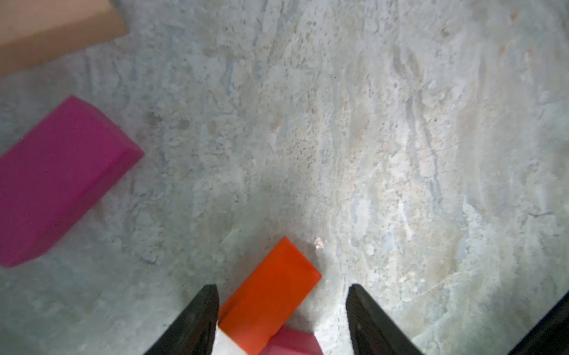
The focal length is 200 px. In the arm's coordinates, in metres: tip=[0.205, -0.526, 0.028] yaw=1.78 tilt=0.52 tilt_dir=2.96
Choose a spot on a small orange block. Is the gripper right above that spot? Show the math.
Small orange block: pixel (270, 295)
Going straight down, the gripper lands at: (280, 293)
Offset right in the picture: about -0.004 m
Offset up in the picture: about 0.000 m
Picture right, in the arm's axes = (cos(yaw), sin(yaw)) = (cos(1.78), sin(1.78)) = (-0.208, 0.978)
Picture up, in the arm's axes = (-sin(yaw), cos(yaw)) = (-0.978, -0.208)
Move = offset right * picture right + offset up * picture up = -0.004 * (-0.208, 0.978) + 0.000 * (-0.978, -0.208) = (0.001, -0.004) m
Goal = tip + move = (0.205, -0.526) + (0.001, -0.004) = (0.206, -0.530) m
Distance to move = sqrt(0.001^2 + (-0.004)^2) = 0.004 m
Lined up (within 0.02 m)? 0.004 < 0.02, so yes
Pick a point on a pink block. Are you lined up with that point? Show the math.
Pink block: pixel (292, 341)
Going straight down, the gripper lands at: (280, 293)
Offset right in the picture: about 0.009 m
Offset up in the picture: about -0.027 m
Picture right, in the arm's axes = (cos(yaw), sin(yaw)) = (cos(1.78), sin(1.78)) = (-0.208, 0.978)
Picture up, in the arm's axes = (-sin(yaw), cos(yaw)) = (-0.978, -0.208)
Move = offset right * picture right + offset up * picture up = 0.009 * (-0.208, 0.978) + (-0.027) * (-0.978, -0.208) = (0.025, 0.014) m
Goal = tip + move = (0.205, -0.526) + (0.025, 0.014) = (0.230, -0.512) m
Distance to move = sqrt(0.025^2 + 0.014^2) = 0.029 m
Lined up (within 0.02 m)? 0.029 >= 0.02, so no
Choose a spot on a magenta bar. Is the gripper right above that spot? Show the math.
Magenta bar: pixel (58, 180)
Going straight down, the gripper lands at: (280, 293)
Offset right in the picture: about -0.086 m
Offset up in the picture: about 0.050 m
Picture right, in the arm's axes = (cos(yaw), sin(yaw)) = (cos(1.78), sin(1.78)) = (-0.208, 0.978)
Picture up, in the arm's axes = (-sin(yaw), cos(yaw)) = (-0.978, -0.208)
Move = offset right * picture right + offset up * picture up = -0.086 * (-0.208, 0.978) + 0.050 * (-0.978, -0.208) = (-0.031, -0.095) m
Goal = tip + move = (0.205, -0.526) + (-0.031, -0.095) = (0.174, -0.621) m
Distance to move = sqrt((-0.031)^2 + (-0.095)^2) = 0.100 m
Lined up (within 0.02 m)? 0.100 >= 0.02, so no
